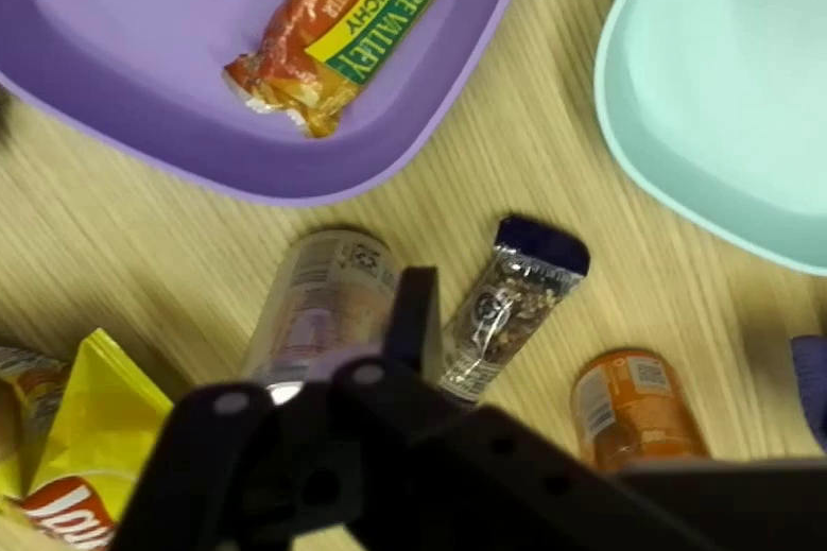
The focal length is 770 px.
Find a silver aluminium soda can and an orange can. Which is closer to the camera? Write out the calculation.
Silver aluminium soda can: at (332, 292), depth ≈ 29.1 cm
Orange can: at (630, 409), depth ≈ 33.9 cm
Comparison: 29.1 < 33.9
Closer to the camera: silver aluminium soda can
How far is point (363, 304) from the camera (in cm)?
29.2
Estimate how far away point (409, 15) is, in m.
0.27
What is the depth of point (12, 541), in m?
0.41
